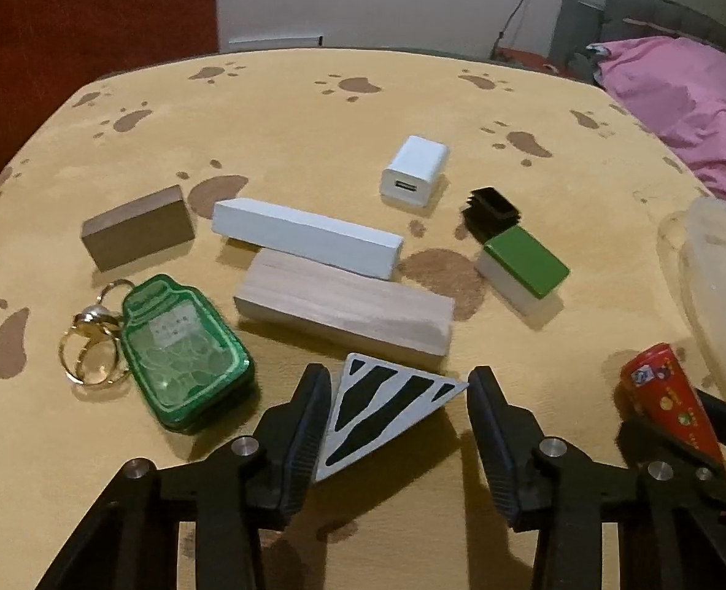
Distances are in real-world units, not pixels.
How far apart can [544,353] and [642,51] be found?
5.770 feet

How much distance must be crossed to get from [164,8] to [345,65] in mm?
720

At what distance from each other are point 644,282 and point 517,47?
174.9cm

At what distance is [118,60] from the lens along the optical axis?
524mm

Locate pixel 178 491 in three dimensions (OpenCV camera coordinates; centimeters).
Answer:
(-4.3, 4.5, 7.1)

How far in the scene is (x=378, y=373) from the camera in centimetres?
10.7

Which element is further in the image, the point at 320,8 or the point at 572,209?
the point at 320,8

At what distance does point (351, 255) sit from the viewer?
160 millimetres

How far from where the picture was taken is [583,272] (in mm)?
192

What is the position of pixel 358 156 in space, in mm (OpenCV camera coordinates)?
(-4, -92, 242)

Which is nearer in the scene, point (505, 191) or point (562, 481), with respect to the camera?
point (562, 481)

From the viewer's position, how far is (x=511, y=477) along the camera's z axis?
0.07m

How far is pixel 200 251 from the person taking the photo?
183 mm

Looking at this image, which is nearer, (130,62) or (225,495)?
(225,495)

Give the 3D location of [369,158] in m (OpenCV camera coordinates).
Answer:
(0.003, -0.091, 0.242)

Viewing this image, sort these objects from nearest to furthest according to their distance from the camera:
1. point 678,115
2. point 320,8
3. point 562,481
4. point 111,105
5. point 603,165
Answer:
1. point 562,481
2. point 603,165
3. point 111,105
4. point 678,115
5. point 320,8

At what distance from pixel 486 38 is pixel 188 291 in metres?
1.79

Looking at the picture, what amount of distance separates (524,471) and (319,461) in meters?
0.05

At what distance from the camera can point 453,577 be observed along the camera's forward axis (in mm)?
101

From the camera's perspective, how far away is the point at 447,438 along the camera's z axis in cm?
13.4

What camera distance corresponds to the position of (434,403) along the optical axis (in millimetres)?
102

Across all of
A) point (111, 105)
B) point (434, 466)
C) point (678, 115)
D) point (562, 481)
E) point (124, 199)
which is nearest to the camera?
point (562, 481)

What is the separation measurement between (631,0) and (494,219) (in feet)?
6.01
